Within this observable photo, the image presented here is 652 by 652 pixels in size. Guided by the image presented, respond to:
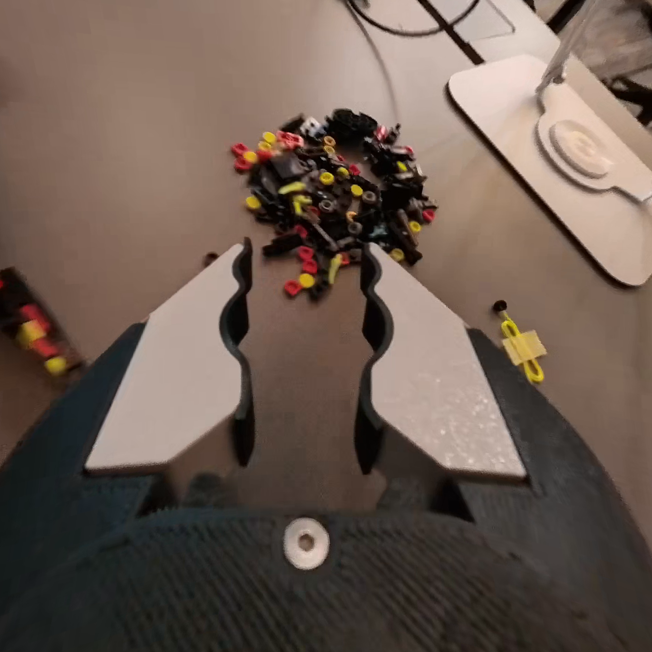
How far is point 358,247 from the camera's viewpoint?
0.217 m

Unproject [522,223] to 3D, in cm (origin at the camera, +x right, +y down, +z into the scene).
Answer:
(14.4, -7.8, 28.2)

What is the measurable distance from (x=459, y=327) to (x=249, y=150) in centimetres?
17.9

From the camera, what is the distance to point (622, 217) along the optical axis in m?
0.323

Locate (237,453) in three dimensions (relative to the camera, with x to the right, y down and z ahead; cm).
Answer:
(-1.7, 2.4, 7.7)

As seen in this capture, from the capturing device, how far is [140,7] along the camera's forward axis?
0.724ft

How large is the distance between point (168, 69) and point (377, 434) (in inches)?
9.89

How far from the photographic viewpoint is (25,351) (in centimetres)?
14.9

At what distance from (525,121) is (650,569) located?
0.365 metres

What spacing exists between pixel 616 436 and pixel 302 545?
258mm

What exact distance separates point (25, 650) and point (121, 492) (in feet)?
0.063

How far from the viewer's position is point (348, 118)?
0.238 meters

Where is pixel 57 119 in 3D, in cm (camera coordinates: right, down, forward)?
(-14.0, -10.8, 18.0)

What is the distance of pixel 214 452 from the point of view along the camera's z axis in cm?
7.0

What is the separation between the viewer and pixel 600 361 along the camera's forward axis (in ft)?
0.858

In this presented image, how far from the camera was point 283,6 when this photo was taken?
27.0 centimetres

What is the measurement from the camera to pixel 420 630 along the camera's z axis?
4.8 centimetres
